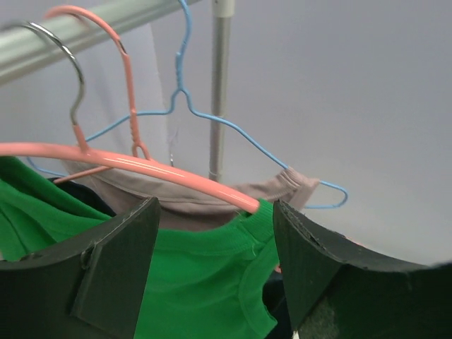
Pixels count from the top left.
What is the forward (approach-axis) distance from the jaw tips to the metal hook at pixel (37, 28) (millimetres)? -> Approx. 58 millimetres
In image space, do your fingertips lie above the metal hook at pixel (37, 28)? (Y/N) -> N
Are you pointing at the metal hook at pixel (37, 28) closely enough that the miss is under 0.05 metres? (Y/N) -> N
